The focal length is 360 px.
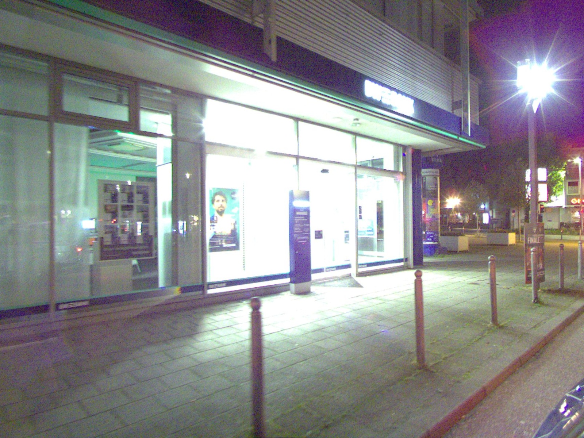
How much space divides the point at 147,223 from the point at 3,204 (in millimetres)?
1912

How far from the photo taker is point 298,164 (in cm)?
761

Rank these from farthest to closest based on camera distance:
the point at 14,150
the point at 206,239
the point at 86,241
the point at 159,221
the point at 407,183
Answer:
1. the point at 407,183
2. the point at 159,221
3. the point at 206,239
4. the point at 86,241
5. the point at 14,150

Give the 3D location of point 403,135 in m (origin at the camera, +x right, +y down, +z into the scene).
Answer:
(2.93, -2.11, 9.54)

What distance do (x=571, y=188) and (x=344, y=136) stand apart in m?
49.5

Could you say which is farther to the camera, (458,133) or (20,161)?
(458,133)

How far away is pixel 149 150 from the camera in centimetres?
1064

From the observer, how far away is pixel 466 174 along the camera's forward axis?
6121cm

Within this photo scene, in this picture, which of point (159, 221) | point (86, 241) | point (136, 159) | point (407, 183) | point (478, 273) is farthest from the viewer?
point (136, 159)

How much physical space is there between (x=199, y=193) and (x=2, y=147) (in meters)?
2.73

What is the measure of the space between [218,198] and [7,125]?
325cm

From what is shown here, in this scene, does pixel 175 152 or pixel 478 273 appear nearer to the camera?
pixel 175 152

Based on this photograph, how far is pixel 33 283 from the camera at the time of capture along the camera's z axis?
500 cm

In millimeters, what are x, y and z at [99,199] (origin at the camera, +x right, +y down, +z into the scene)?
(-2905, -277, 5418)

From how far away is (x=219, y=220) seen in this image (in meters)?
6.81

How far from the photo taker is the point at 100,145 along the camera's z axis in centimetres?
883

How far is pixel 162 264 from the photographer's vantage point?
694 centimetres

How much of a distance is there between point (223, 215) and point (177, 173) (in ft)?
3.70

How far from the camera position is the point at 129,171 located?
13210 mm

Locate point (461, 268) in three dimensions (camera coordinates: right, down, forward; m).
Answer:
(4.76, 1.35, 10.27)

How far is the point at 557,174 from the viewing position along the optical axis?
140 feet

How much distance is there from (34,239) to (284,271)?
167 inches
